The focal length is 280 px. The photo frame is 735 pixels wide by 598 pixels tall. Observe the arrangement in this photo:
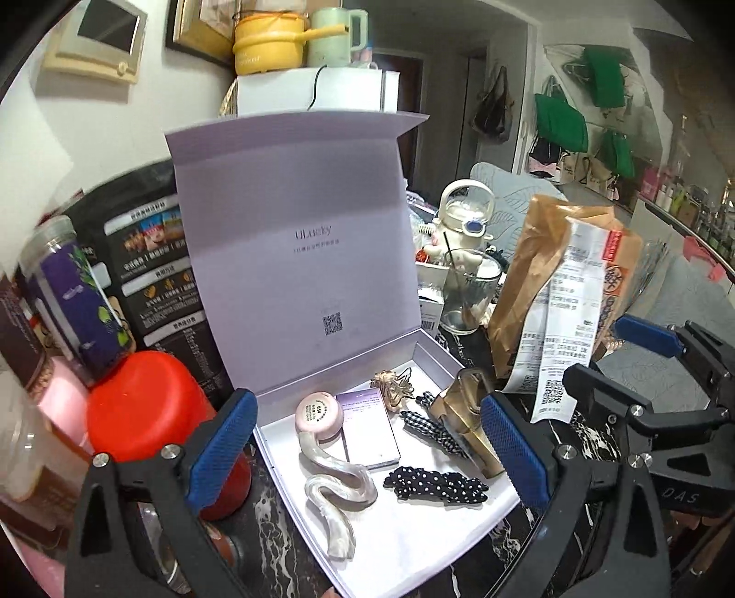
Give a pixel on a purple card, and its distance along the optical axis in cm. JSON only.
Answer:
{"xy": [368, 428], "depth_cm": 27.3}

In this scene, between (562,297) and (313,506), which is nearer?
(313,506)

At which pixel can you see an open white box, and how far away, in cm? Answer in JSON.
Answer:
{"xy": [414, 548], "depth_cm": 18.7}

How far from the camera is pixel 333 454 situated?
264mm

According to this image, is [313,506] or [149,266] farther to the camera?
[313,506]

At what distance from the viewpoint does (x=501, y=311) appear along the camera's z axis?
35.9 centimetres

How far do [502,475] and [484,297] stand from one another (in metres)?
0.236

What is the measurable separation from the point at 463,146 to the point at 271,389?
309.7cm

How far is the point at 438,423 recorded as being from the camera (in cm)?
27.2

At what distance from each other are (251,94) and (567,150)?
6.171 feet

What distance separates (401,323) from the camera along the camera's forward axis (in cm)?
32.1

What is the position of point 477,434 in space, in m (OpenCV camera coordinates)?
(0.101, 0.110, 0.223)

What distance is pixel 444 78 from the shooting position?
92.15 inches

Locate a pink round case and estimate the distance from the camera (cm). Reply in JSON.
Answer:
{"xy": [320, 415], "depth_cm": 26.6}

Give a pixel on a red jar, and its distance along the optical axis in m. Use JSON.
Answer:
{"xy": [152, 405], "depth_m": 0.130}

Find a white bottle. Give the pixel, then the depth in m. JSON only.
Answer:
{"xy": [464, 216], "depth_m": 0.416}

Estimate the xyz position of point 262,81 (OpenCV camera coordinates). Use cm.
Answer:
(-30.6, -68.4, 58.8)

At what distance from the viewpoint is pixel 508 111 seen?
4.819ft

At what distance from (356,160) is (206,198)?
0.473ft

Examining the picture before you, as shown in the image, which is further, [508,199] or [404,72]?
[404,72]

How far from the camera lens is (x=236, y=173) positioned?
0.646 feet

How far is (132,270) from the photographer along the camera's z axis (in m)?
0.170

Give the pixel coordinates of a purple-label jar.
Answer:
(78, 290)
